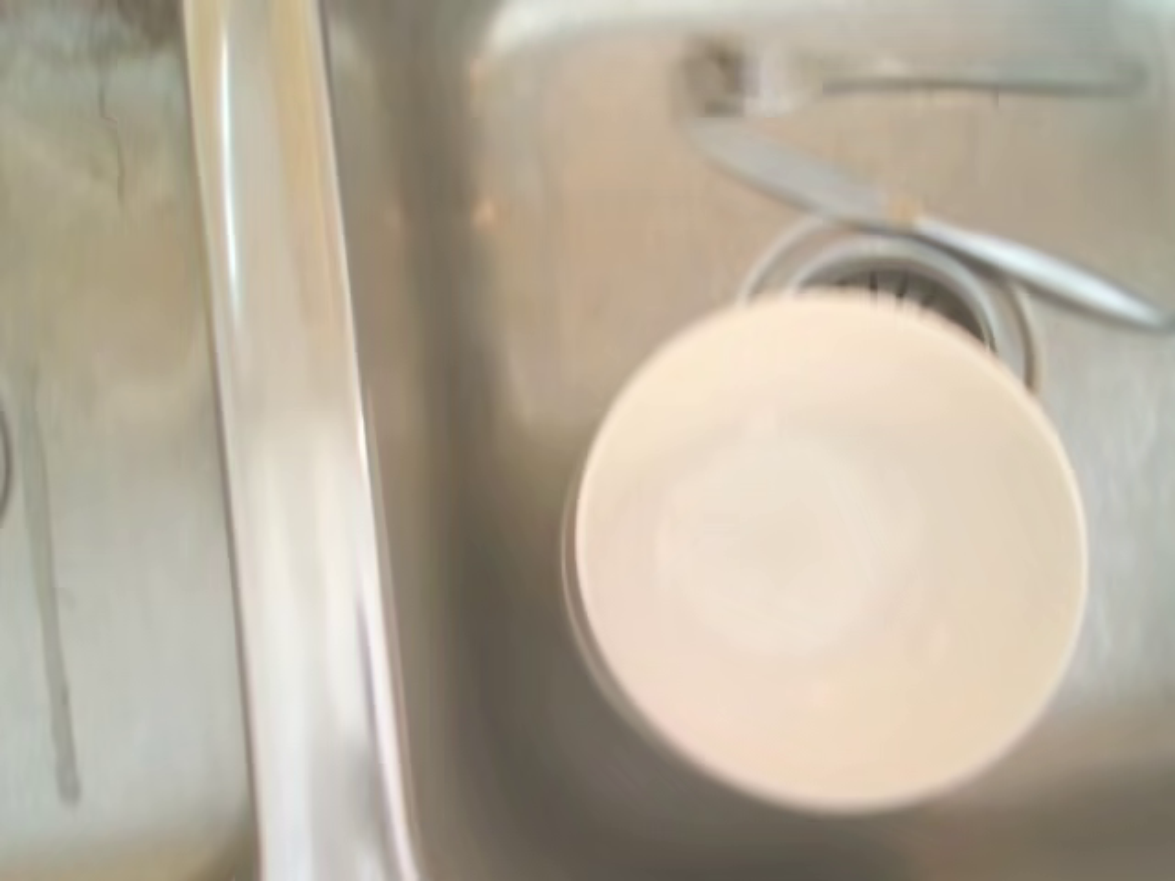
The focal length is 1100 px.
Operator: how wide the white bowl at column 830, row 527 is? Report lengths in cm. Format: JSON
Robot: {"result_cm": 14.2}
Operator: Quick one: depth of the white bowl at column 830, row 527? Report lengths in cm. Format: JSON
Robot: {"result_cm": 32.9}
